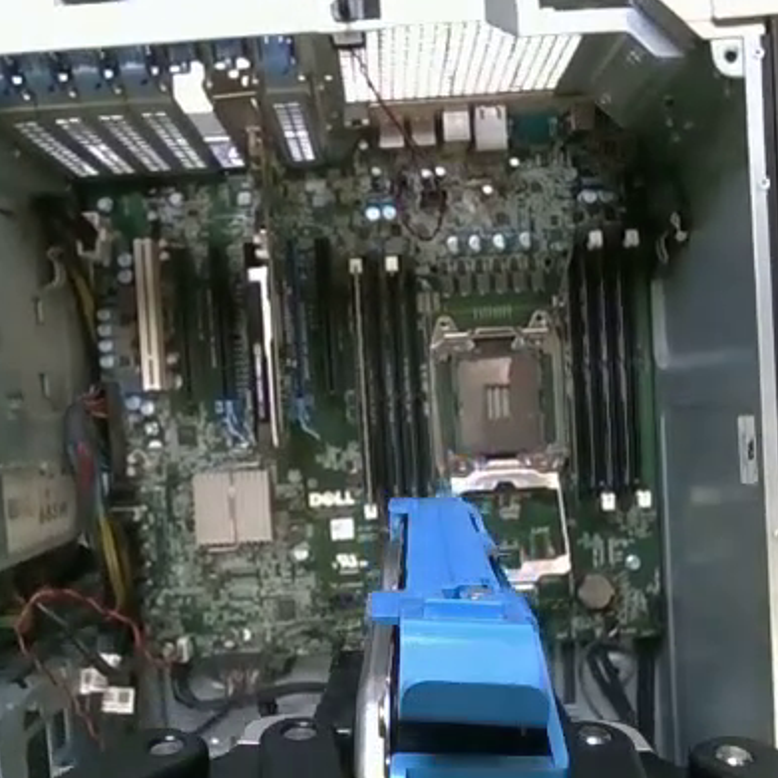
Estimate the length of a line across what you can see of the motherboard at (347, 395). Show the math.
True span: about 31.2 cm
Edges: (116, 407), (649, 381)
Span in the image = sqrt((649 - 116)^2 + (407 - 381)^2) = 534 px
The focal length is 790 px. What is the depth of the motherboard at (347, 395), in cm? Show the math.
Depth = focal length * true span / span in the image = 790 * 31.2 / 534 = 46.2 cm
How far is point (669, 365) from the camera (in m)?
0.447
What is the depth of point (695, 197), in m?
0.394
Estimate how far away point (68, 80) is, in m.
0.334
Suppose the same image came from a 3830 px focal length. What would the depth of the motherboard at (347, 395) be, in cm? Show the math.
Depth = focal length * true span / span in the image = 3830 * 31.2 / 534 = 223.8 cm
